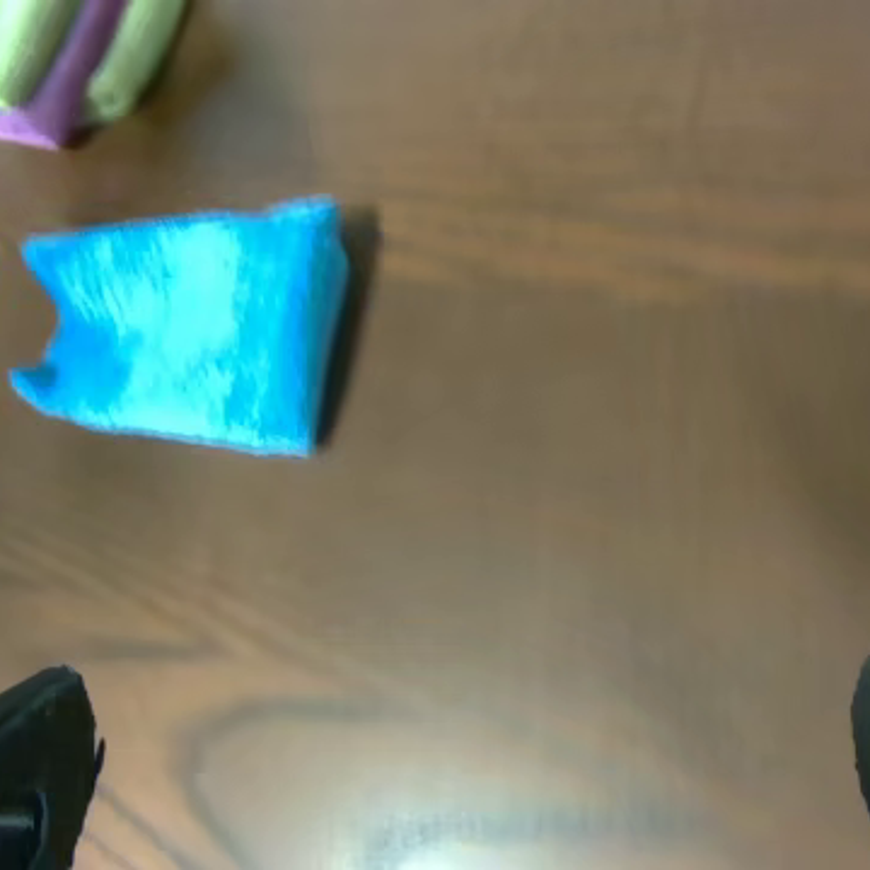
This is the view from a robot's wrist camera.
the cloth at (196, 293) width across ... 10 cm
